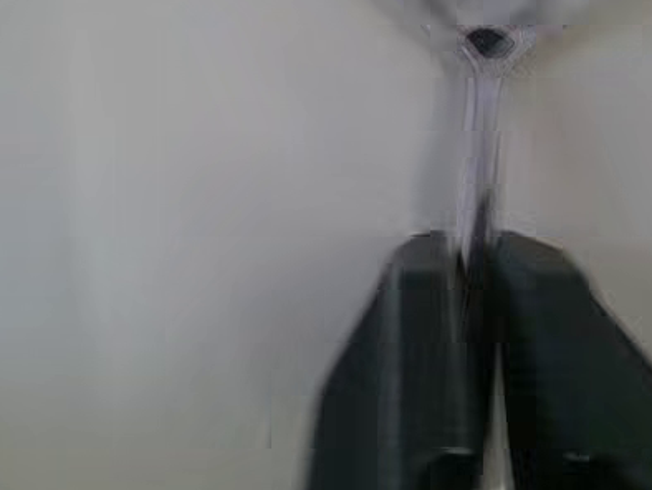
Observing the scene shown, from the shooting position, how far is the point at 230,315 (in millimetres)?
101

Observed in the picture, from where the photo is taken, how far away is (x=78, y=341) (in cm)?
10.5

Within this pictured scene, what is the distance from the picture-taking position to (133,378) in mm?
101

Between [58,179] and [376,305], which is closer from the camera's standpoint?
[376,305]

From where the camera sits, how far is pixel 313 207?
0.344ft

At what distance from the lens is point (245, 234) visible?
4.14 inches

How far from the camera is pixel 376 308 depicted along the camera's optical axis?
7.5 centimetres

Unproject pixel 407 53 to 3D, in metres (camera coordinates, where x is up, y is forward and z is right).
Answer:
(0.033, 0.110, 0.014)

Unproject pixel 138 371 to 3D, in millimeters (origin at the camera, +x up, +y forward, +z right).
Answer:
(-19, 101, -28)

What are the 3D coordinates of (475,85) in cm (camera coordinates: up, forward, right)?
(2.6, 10.3, 2.4)

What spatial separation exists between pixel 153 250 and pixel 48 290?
1.8cm

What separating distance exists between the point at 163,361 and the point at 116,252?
20 mm

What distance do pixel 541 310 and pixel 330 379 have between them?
0.024m

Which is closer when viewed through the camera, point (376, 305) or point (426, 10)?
point (376, 305)

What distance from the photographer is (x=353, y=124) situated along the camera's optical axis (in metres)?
0.109

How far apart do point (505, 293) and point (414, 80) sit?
0.154ft

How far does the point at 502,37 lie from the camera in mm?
103

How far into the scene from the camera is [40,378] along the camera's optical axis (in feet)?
0.342

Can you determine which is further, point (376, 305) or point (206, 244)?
point (206, 244)

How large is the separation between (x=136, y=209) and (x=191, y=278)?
16 mm
